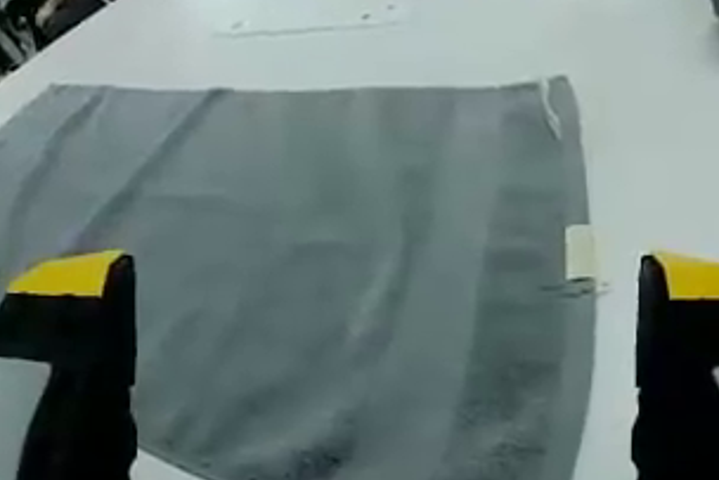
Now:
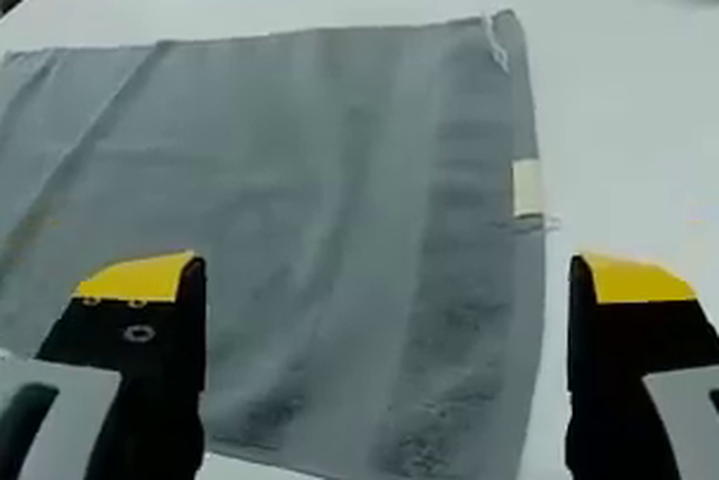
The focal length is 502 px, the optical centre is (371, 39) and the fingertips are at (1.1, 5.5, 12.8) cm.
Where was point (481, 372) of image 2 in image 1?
[529, 428]
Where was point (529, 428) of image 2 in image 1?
out of view
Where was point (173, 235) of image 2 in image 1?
[225, 283]
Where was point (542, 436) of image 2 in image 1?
out of view
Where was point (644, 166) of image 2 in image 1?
[690, 232]
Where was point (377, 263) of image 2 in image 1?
[431, 322]
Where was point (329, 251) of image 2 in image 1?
[385, 309]
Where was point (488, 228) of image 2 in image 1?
[540, 291]
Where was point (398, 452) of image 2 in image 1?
out of view
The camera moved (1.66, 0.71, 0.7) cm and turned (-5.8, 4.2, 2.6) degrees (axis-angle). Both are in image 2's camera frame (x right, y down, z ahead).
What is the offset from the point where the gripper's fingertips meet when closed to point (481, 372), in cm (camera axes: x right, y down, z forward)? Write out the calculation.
In image 1: (529, 428)
Lens distortion: too large to triangulate
Depth by eye: about 17.5 cm
Right of the camera: about 4.7 cm
Down from the camera: about 14.2 cm
From the fingertips = (right, down, depth) - fingertips = (4.7, 14.2, 17.5) - (1.1, 5.5, 12.8) = (3.6, 8.7, 4.7) cm
Between the fingers? no
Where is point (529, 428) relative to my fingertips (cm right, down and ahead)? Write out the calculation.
In image 1: out of view, so can't triangulate
Depth by eye: about 14.8 cm
Right of the camera: about 6.3 cm
Down from the camera: about 15.6 cm
From the fingertips = (right, down, depth) - fingertips = (6.3, 15.6, 14.8) - (1.1, 5.5, 12.8) = (5.2, 10.1, 2.0) cm
Between the fingers? no
